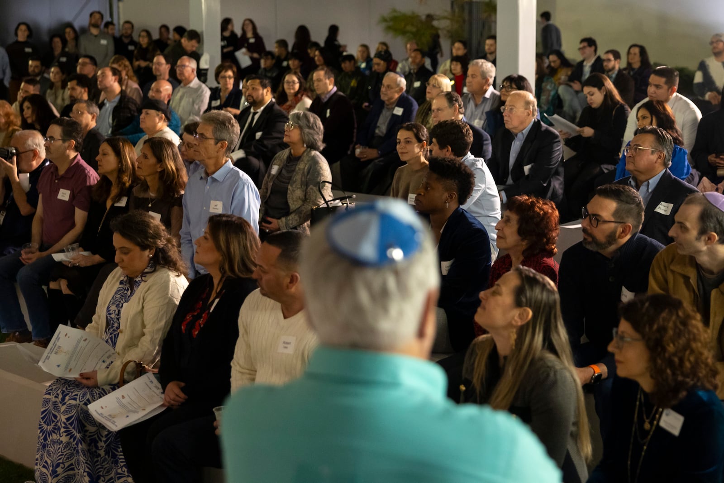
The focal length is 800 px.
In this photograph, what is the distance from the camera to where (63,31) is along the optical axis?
14.3 m

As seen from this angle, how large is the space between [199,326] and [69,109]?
16.6 feet

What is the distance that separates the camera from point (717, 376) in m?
2.66

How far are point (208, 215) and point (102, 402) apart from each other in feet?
5.27

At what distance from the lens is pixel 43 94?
11344mm

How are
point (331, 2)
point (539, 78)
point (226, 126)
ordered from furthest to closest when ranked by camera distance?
point (331, 2)
point (539, 78)
point (226, 126)

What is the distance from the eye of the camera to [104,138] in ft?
21.7

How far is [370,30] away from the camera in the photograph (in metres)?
14.8

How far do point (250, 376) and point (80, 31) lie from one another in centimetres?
1318

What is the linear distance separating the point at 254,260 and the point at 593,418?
4.69 ft

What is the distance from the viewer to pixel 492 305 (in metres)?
2.31

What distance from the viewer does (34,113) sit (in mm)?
7434

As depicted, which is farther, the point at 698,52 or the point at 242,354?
the point at 698,52

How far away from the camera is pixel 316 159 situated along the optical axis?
5.19 metres

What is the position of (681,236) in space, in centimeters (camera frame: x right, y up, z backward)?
(114, 2, -285)

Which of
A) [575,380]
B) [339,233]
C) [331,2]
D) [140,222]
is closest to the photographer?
[339,233]

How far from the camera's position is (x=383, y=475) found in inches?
30.5

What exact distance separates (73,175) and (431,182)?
2.50m

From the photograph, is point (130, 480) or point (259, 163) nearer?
point (130, 480)

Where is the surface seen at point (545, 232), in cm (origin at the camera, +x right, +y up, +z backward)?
(74, 4, -325)

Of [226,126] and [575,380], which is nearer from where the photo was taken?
[575,380]

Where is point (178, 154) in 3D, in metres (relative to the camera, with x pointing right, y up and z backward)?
(-1.08, 0.51, -4.72)

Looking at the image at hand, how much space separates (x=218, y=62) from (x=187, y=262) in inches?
249
